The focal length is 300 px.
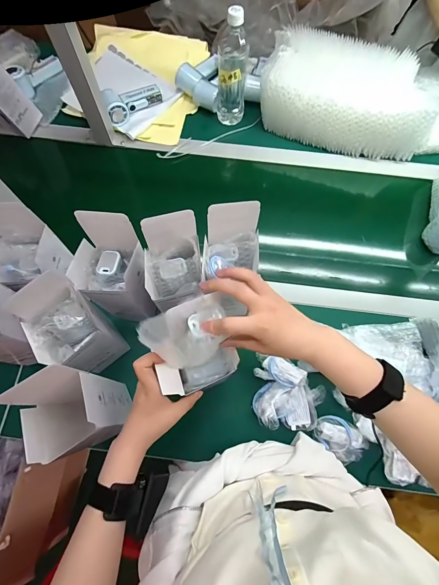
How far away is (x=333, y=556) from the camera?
212 millimetres

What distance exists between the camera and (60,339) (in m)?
0.42

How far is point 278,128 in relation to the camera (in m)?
0.73

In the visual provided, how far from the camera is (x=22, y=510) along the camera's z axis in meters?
0.78

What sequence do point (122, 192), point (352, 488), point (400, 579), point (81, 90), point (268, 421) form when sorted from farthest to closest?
1. point (122, 192)
2. point (81, 90)
3. point (268, 421)
4. point (352, 488)
5. point (400, 579)

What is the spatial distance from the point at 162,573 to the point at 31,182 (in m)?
0.97

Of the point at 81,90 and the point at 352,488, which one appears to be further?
the point at 81,90

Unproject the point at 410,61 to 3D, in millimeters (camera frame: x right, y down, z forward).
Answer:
(429, -516, 679)

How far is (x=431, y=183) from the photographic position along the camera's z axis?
707mm

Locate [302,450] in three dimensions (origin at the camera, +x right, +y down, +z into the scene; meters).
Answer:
(0.116, 0.221, 0.421)

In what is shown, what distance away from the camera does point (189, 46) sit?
79.9 centimetres

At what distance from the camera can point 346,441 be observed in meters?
0.50

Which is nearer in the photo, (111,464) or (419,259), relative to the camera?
(111,464)

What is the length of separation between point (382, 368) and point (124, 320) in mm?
436

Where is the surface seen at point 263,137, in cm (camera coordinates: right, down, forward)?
(10.9, -38.3, 74.8)

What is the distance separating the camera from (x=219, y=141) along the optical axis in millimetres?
742

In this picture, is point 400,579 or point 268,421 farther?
point 268,421

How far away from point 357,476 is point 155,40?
3.486 ft

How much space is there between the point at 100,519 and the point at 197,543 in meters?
0.11

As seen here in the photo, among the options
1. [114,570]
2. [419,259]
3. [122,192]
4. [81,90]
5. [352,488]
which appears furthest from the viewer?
[122,192]

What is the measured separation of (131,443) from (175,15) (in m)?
1.73

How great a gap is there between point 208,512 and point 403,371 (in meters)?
0.38

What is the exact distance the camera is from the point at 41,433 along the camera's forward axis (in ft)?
1.20
